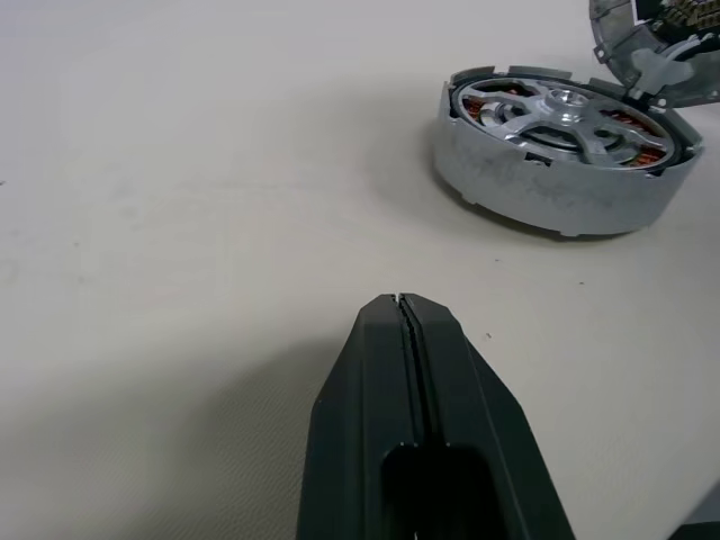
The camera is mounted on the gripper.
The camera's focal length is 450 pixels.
### Tell me how far into the scene the point at [185, 338] sits, measured from the camera. Measure in mm.
109 millimetres

### Find the spoked rotor. Give the pixel, then the depth in mm.
[561, 111], 166 millimetres

